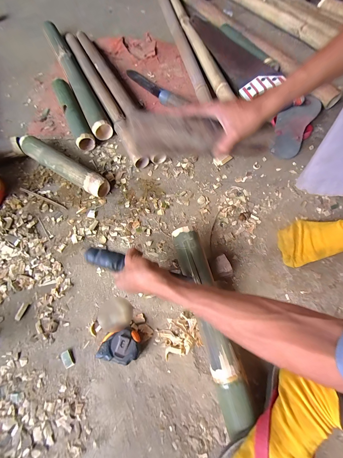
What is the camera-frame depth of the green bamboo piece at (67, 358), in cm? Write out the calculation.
Opposite edges: (65, 350), (71, 367)
Physical span across the view ≈ 3.3 cm
Apparent span = √((71 − 65)² + (367 − 350)²) = 18 px
Focal length ≈ 210 px
Distance = focal length × physical span / apparent span = 210 × 3.3 / 18 = 38.5 cm
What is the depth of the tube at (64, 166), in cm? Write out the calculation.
Opposite edges: (18, 138), (108, 193)
Physical span across the view ≈ 27.7 cm
Apparent span = √((108 − 18)² + (193 − 138)²) = 105 px
Distance = focal length × physical span / apparent span = 210 × 27.7 / 105 = 55.4 cm
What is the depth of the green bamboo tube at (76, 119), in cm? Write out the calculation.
Opposite edges: (56, 78), (90, 151)
Physical span across the view ≈ 23.8 cm
Apparent span = √((90 − 56)² + (151 − 78)²) = 81 px
Distance = focal length × physical span / apparent span = 210 × 23.8 / 81 = 61.7 cm
